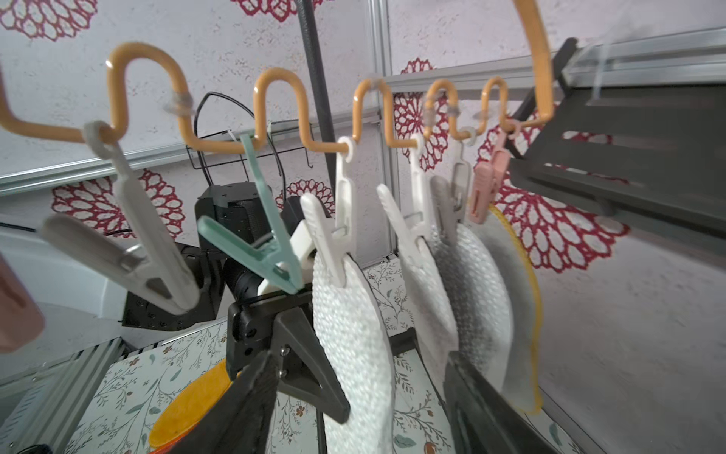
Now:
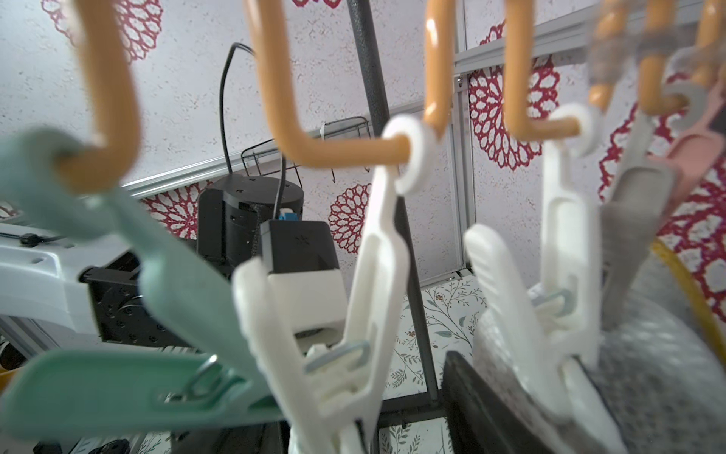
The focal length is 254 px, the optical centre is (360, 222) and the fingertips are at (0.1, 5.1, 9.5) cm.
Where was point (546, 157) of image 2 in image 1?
[411, 157]
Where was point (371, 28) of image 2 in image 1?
[319, 57]
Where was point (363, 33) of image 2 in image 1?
[314, 62]
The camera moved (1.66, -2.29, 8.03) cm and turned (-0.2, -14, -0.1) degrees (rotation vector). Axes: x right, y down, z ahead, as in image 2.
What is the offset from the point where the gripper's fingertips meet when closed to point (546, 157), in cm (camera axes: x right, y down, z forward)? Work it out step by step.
Match in image 1: (411, 157)
Lens distortion: small
Corrected for the turn = (411, 157) rotated by (0.2, 14, 0.1) degrees = (481, 151)
Shift in x = 481 − 546 = -65 px
Pixels from centre = 481 − 360 = 121 px
Depth = (focal length × move right − pixels from centre × move ahead) ÷ shift = (254 × 1.66 − 121 × 8.03) ÷ (-65) = (421.64 − 971.63) ÷ (-65) = -549.99 ÷ (-65) = 8.5 cm
Right of the camera ≈ 6.2 cm
Down from the camera ≈ -2.0 cm
From the fingertips = (right, down, depth) − fingertips = (6.2, -2.0, 8.5) − (0.1, 5.1, 9.5) = (6.1, -7.1, -1.0) cm
If I closed now, would that point be between the fingertips? no
